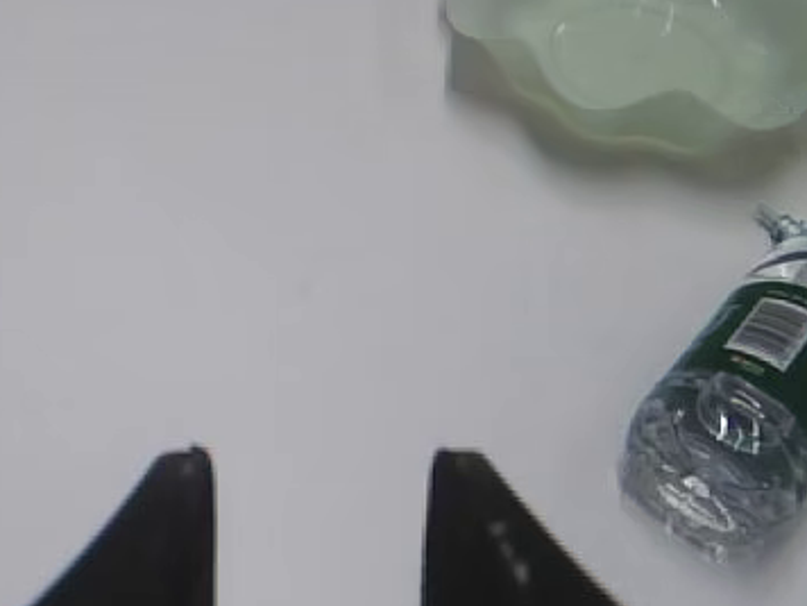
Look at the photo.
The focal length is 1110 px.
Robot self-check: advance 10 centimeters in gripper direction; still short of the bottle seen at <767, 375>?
Yes.
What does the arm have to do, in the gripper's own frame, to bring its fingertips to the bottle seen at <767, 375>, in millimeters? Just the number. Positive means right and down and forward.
+151, +101, +229
